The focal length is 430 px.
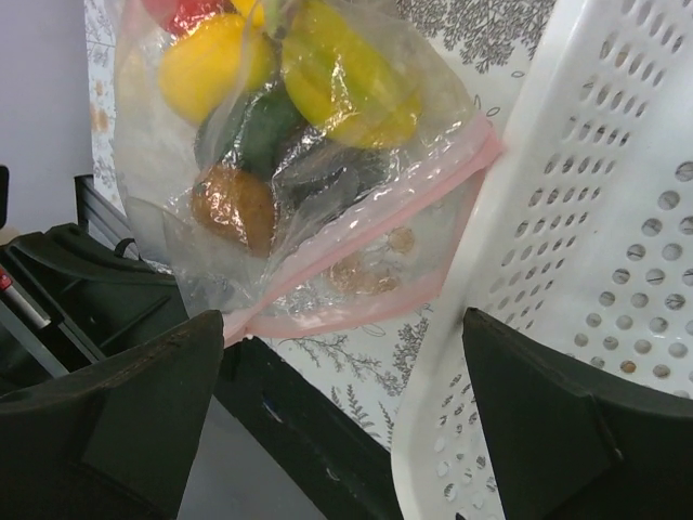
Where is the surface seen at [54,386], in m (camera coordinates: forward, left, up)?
(0.081, 0.057, -0.023)

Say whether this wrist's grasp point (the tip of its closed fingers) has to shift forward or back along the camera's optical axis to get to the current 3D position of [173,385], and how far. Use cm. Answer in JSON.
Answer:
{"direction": "back", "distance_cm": 4.3}

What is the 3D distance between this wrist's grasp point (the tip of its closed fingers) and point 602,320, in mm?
130

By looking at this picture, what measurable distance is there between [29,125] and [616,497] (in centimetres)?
69.9

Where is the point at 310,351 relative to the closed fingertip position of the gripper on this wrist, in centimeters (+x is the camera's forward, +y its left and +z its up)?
(19.9, 2.9, -5.2)

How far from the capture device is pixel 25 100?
53.4 centimetres

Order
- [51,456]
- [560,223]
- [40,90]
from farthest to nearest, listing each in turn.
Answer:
[40,90] > [560,223] > [51,456]

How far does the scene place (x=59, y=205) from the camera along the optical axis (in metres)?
0.620

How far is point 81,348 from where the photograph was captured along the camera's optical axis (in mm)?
242

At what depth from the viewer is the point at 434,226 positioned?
9.55 inches

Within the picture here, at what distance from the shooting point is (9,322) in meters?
0.231

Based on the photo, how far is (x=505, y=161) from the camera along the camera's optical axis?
0.125 meters

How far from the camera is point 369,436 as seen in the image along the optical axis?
32.2 cm

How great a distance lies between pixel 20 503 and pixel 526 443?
0.096 meters

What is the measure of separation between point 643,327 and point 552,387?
0.446 feet

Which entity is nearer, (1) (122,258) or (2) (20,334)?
(2) (20,334)

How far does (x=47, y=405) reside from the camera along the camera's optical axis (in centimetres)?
6.7

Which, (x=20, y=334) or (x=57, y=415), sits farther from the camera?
(x=20, y=334)

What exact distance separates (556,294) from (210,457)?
1.588ft

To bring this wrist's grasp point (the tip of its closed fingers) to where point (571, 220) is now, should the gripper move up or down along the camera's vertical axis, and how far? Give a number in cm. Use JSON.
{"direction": "up", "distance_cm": 3.7}

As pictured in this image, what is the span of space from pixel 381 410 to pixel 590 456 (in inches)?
9.75

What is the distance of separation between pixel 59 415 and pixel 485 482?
20.4cm

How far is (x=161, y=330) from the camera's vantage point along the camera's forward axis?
256 millimetres

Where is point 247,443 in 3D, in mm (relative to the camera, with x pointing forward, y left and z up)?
(456, 107, -192)

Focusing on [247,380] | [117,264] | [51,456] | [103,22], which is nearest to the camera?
[51,456]

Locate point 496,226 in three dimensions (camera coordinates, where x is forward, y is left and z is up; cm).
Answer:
(13.0, -4.6, 1.2)

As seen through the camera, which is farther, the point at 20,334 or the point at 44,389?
the point at 20,334
